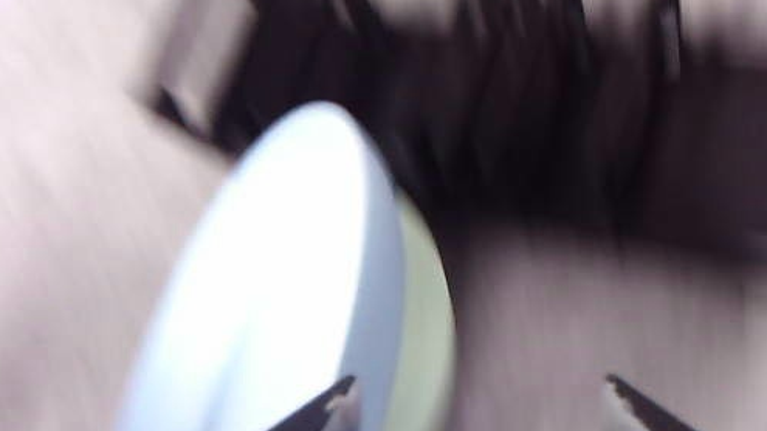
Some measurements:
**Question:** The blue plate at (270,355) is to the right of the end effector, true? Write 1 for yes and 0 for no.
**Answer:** 0

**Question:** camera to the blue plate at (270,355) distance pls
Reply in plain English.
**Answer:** The depth is 11.1 inches.

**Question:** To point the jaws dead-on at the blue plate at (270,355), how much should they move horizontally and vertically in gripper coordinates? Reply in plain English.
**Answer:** The gripper should go 3.3 inches to the left and 2.6 inches down.

